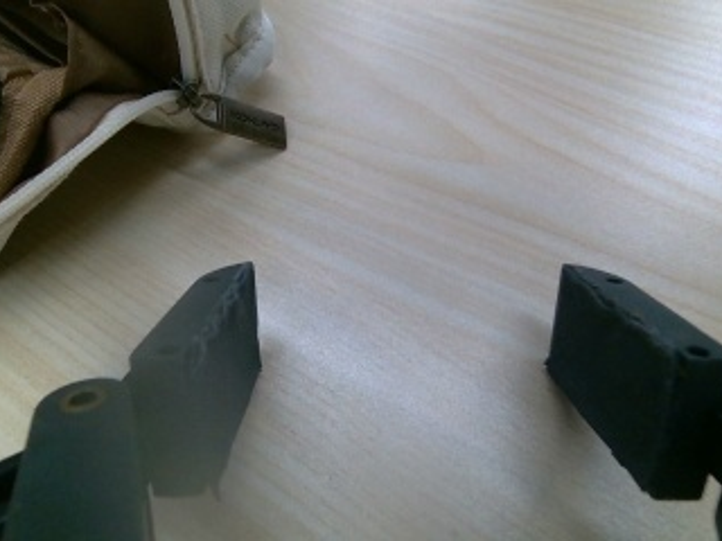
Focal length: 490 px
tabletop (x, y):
560,134
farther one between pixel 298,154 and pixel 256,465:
pixel 298,154
